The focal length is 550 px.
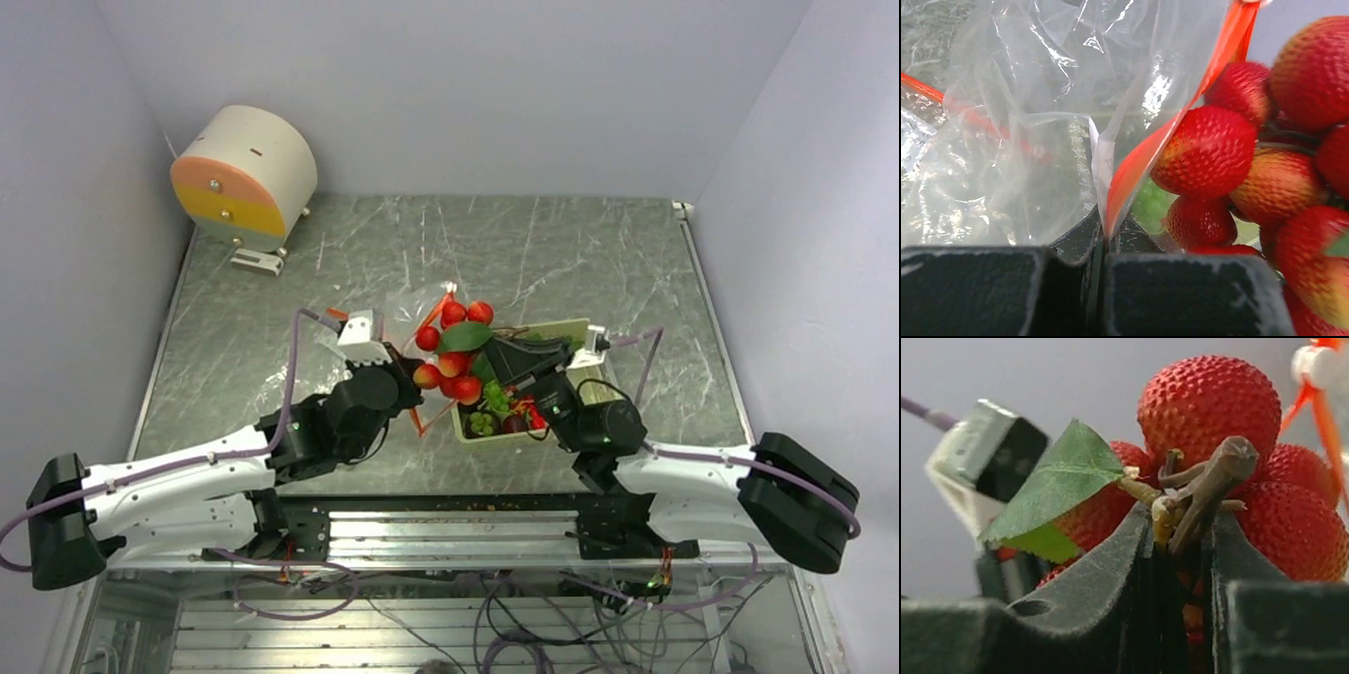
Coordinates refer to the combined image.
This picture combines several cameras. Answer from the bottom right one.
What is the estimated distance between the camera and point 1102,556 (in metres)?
0.10

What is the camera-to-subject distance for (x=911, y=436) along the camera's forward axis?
2.356ft

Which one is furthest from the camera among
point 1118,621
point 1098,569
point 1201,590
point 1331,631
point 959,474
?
point 959,474

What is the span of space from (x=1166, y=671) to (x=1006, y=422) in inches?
6.85

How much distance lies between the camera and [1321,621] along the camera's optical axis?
0.03 m

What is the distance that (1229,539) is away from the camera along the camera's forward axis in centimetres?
10.8

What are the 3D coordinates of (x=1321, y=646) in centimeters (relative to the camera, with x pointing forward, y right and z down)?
(3.2, 1.2, 0.8)

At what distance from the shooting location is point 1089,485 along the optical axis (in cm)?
13.4

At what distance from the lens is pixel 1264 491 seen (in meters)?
0.14

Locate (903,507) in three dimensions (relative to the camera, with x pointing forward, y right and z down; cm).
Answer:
(72.1, -26.7, -0.1)

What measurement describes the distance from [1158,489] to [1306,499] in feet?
0.13

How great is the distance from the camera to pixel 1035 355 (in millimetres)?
743

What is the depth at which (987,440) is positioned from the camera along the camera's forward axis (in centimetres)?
26.3

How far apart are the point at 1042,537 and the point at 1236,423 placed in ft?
0.19

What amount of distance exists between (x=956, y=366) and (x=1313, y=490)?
657mm

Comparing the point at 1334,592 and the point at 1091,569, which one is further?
the point at 1091,569
